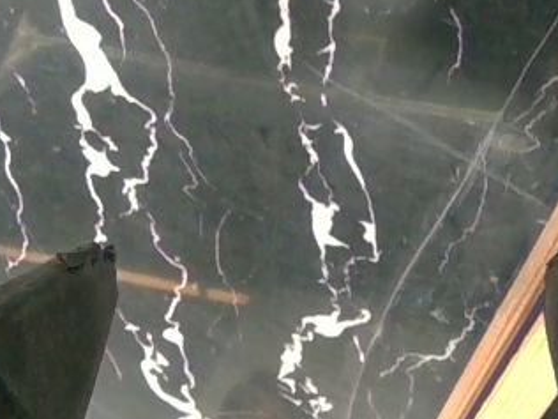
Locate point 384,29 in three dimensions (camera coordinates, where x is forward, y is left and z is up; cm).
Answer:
(16.4, -2.3, 3.9)

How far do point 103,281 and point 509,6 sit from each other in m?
0.097

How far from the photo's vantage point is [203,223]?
0.220 m

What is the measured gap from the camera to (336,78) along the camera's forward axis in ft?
0.576

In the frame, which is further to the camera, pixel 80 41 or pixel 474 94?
pixel 80 41

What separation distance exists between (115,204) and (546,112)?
125mm

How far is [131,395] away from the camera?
0.950 feet

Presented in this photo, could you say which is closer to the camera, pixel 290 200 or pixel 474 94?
pixel 474 94

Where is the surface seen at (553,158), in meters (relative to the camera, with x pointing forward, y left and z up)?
(0.169, -0.063, 0.012)

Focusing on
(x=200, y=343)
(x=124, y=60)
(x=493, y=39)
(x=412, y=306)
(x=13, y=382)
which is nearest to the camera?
(x=13, y=382)

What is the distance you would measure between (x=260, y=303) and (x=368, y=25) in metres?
0.101

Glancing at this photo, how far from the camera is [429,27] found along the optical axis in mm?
160

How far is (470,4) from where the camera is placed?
153 millimetres

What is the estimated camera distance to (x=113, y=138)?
0.211 m

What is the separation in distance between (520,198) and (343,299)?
64 millimetres

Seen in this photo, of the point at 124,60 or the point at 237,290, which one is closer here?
the point at 124,60

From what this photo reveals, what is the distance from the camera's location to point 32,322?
118mm

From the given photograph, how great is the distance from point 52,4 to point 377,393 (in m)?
0.148

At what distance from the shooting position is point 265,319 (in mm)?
239

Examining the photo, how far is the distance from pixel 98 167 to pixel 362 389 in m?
0.107

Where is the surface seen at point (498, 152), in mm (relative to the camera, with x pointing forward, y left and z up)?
(173, -51, 13)

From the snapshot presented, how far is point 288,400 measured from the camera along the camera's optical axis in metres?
0.261

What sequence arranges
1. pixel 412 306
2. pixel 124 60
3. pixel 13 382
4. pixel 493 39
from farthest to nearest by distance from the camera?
pixel 412 306 → pixel 124 60 → pixel 493 39 → pixel 13 382
